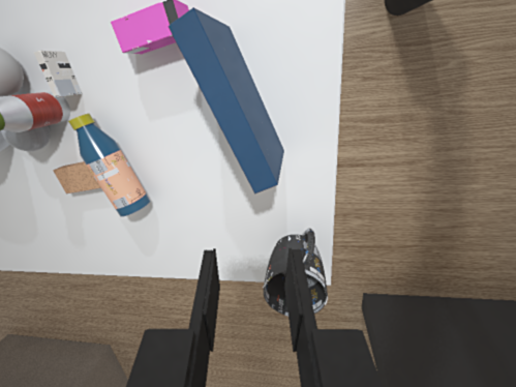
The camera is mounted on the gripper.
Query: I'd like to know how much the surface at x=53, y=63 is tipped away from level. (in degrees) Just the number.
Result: 89
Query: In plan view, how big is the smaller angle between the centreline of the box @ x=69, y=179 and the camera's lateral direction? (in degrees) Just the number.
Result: 12
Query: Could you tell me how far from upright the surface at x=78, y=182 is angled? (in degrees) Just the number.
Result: 90
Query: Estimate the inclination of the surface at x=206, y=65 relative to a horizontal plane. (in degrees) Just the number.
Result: 0
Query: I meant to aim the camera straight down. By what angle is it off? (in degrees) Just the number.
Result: 26
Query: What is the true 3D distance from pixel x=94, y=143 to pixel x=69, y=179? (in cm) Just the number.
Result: 11
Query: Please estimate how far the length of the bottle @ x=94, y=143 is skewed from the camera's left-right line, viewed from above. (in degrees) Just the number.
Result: 69
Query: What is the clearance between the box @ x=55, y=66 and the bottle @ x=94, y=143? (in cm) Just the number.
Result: 3
